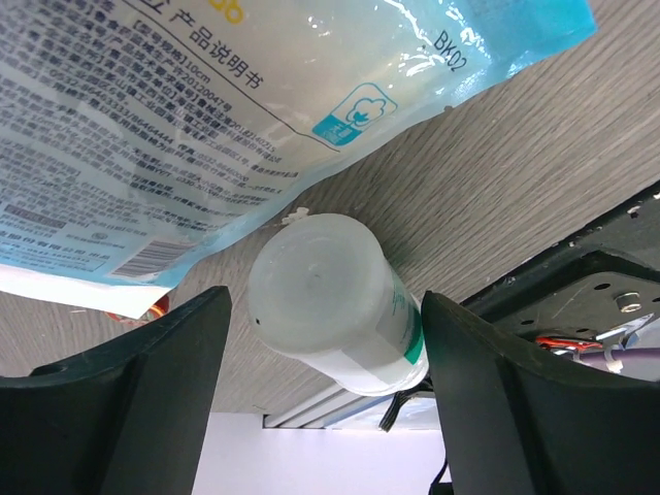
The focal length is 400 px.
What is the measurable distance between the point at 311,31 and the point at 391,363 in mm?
96

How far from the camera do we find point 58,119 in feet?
0.250

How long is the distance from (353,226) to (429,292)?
0.133ft

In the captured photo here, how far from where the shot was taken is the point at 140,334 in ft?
0.316

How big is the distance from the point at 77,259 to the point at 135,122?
0.191ft

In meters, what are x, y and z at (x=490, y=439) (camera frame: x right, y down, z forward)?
(0.034, 0.041, 0.086)

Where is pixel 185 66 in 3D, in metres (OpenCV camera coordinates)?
(-0.025, -0.032, 0.070)

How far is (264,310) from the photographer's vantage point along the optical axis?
0.115 metres

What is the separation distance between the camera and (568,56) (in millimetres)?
88

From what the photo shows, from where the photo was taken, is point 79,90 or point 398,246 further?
point 398,246

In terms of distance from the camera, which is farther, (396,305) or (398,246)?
(398,246)

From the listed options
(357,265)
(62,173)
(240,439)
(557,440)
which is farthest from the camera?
(240,439)

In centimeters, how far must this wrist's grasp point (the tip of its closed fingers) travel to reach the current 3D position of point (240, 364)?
13.9

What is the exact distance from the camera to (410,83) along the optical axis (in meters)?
0.080

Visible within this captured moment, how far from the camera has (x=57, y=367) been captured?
74mm

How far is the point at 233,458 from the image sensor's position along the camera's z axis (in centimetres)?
43.4

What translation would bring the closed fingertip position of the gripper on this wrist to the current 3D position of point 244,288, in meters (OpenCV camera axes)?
(-0.034, 0.000, 0.022)

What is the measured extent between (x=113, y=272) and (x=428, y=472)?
518mm

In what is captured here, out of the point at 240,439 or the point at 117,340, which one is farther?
the point at 240,439

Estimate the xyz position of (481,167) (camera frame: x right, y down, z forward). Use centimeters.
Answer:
(4.4, -2.4, 11.6)

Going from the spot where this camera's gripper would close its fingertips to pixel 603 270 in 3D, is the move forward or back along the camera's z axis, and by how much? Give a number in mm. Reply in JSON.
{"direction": "forward", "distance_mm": 18}

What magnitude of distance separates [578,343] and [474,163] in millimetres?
154

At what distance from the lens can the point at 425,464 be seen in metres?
0.522

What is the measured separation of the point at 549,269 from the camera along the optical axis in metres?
0.173

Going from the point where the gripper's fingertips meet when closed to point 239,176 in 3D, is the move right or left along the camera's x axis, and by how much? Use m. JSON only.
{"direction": "left", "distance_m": 0.019}

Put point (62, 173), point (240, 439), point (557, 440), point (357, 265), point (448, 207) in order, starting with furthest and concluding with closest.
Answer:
point (240, 439) > point (448, 207) > point (357, 265) > point (62, 173) > point (557, 440)

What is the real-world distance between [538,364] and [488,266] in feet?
0.310
